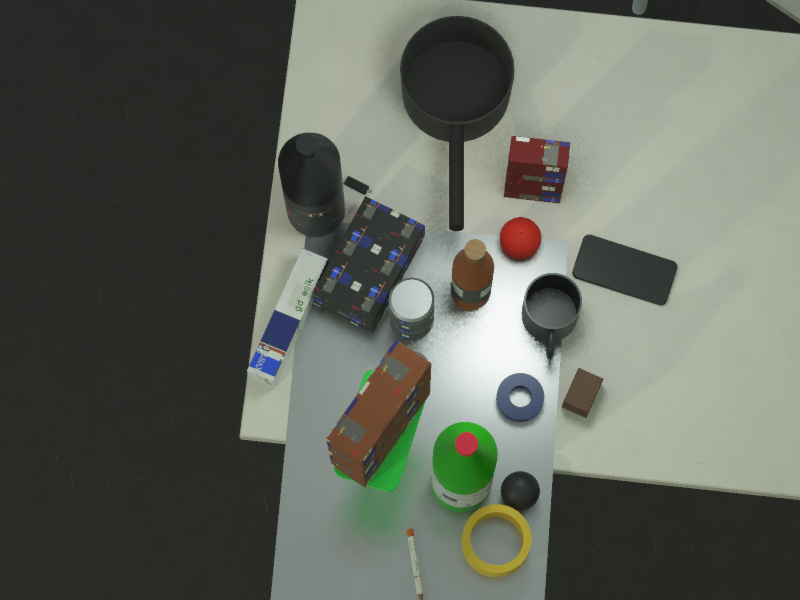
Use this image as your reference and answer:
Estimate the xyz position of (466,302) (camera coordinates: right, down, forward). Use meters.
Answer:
(0.098, 0.004, 3.257)

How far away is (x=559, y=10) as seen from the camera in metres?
3.415

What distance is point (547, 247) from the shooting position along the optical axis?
3.322 metres

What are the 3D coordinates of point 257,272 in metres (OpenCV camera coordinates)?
(-0.274, -0.053, 4.275)

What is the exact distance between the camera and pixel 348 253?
3257mm

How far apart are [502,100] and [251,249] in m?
1.116

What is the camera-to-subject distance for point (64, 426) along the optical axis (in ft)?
13.791

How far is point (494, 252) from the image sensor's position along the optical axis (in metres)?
3.320

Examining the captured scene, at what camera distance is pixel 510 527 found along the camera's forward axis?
10.562 feet

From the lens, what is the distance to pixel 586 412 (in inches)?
126.91

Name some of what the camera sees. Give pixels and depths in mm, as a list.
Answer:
- box [368,264]: 3253 mm

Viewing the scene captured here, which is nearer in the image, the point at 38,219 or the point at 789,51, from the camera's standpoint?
the point at 789,51

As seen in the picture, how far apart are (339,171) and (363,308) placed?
0.229 metres

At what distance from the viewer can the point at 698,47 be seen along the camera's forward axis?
3.399 meters

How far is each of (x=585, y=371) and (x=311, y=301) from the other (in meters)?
0.416

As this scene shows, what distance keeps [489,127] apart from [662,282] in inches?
13.74

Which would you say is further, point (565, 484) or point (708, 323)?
point (565, 484)
